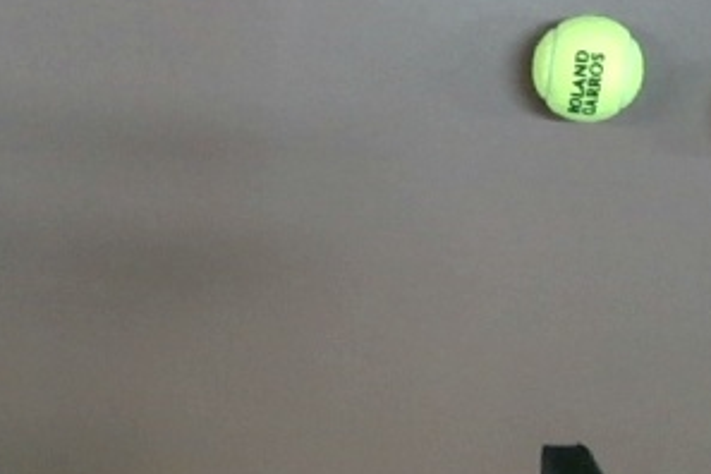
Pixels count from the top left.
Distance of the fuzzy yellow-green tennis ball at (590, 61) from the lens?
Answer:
571 millimeters
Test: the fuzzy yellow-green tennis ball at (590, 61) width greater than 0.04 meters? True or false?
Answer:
true
